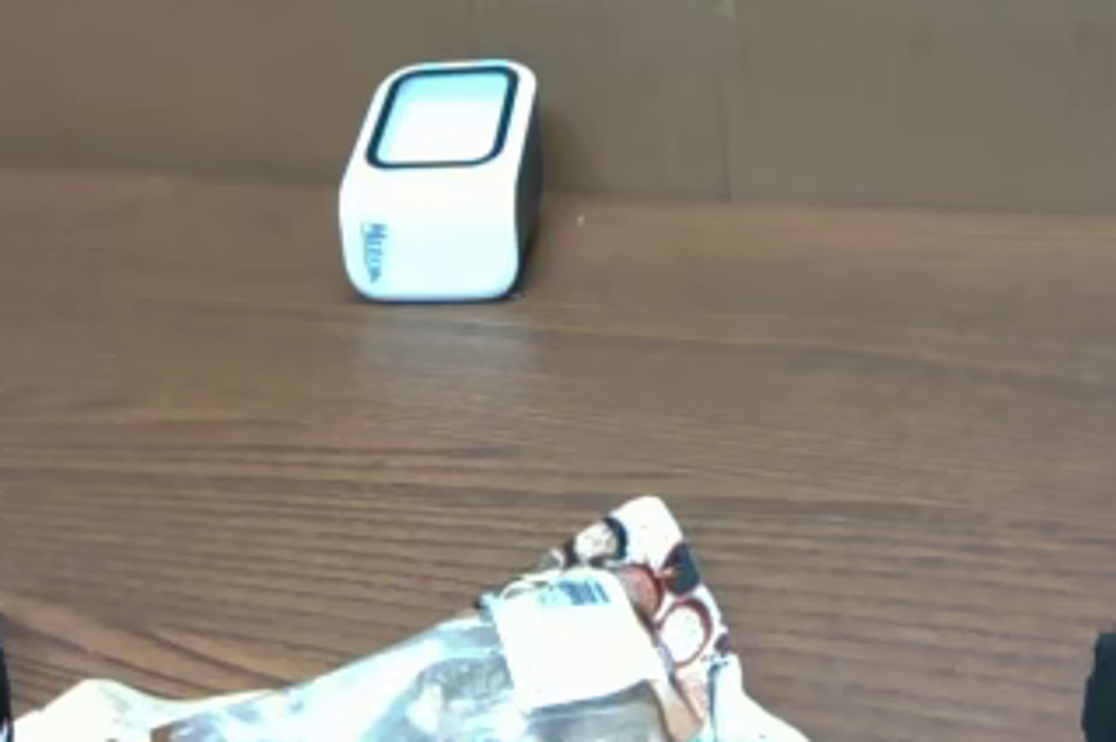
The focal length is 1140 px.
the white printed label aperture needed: 3.8 centimetres.
